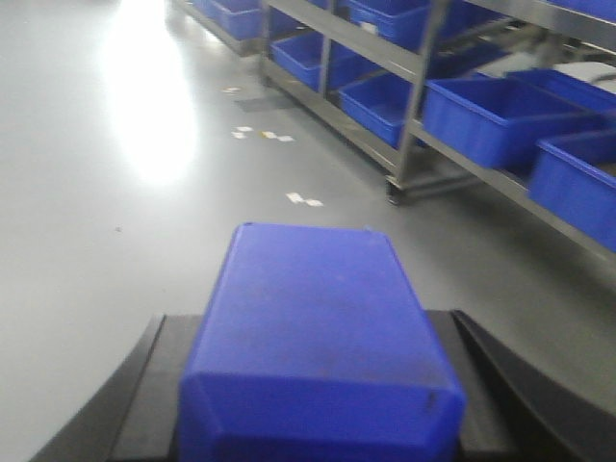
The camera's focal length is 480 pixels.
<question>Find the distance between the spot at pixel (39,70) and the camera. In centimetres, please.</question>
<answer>274.4 centimetres</answer>
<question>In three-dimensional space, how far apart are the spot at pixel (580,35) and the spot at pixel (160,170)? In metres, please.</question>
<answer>1.572 metres</answer>
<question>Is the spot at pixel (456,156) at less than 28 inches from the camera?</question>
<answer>no</answer>
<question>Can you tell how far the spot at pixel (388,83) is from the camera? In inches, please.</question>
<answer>89.6 inches</answer>
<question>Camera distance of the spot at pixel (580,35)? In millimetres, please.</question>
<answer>1244 millimetres</answer>
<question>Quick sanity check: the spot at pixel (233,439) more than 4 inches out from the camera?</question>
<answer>no</answer>
